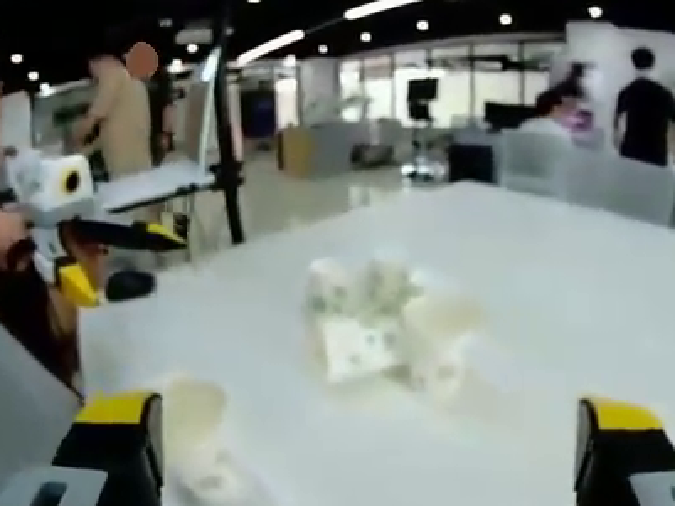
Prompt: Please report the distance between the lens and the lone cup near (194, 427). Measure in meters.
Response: 0.198 m.

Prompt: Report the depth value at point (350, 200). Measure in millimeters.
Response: 4008 mm.

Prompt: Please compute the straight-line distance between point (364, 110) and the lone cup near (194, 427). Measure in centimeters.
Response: 577.9 cm.

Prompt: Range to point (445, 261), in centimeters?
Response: 61.6 cm.

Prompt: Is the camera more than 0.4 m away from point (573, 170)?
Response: Yep.

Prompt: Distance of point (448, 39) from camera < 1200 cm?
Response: Yep.

